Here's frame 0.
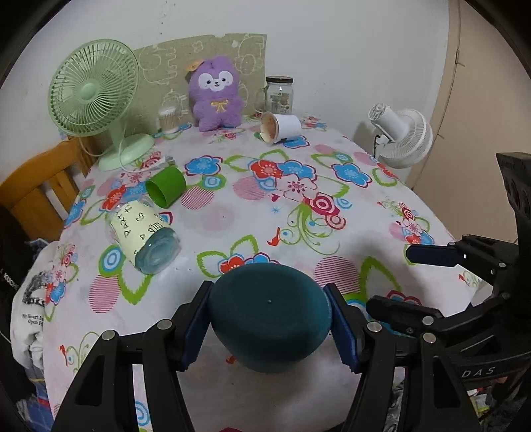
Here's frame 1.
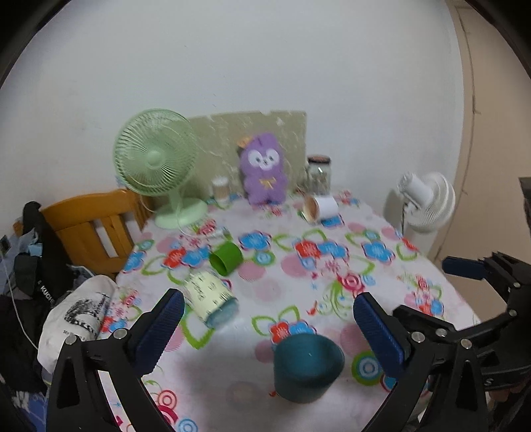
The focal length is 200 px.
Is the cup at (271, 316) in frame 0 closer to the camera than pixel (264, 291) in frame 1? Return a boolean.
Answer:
True
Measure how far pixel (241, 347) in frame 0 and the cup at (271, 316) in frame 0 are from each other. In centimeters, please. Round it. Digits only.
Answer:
2
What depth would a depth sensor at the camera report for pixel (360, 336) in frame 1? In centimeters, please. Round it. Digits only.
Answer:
26
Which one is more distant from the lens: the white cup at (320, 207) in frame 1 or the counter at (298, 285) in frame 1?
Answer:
white cup
